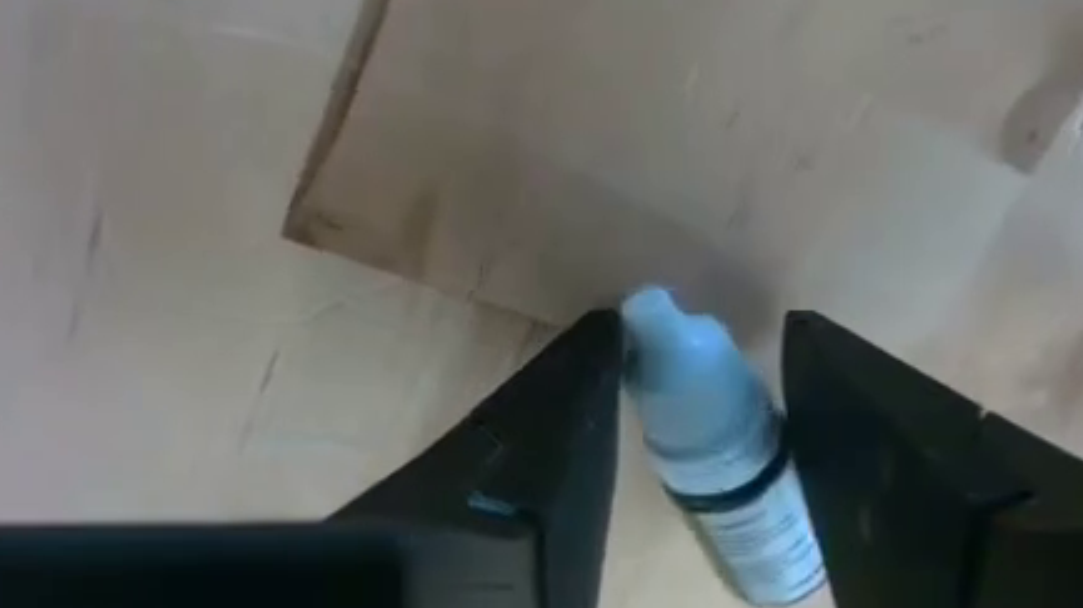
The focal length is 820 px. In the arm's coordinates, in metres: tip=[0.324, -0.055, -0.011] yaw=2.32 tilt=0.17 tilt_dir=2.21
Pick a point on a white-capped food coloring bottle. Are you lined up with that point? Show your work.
White-capped food coloring bottle: pixel (719, 444)
Where the gripper would land: (719, 357)
Gap right in the image ≈ -0.003 m
Gap up in the image ≈ -0.005 m
Image right, in the arm's axes = (cos(yaw), sin(yaw)) = (cos(2.32), sin(2.32)) = (-0.681, 0.732)
Image up, in the arm's axes = (-sin(yaw), cos(yaw)) = (-0.732, -0.681)
Move = gap right × image right + gap up × image up = -0.003 × (-0.681, 0.732) + (-0.005) × (-0.732, -0.681) = (0.006, 0.001) m
New position = tip + move = (0.324, -0.055) + (0.006, 0.001) = (0.330, -0.054) m
Length of the move = √(0.006² + 0.001²) = 0.006 m
Lined up (within 0.02 m)? 0.006 < 0.02, so yes
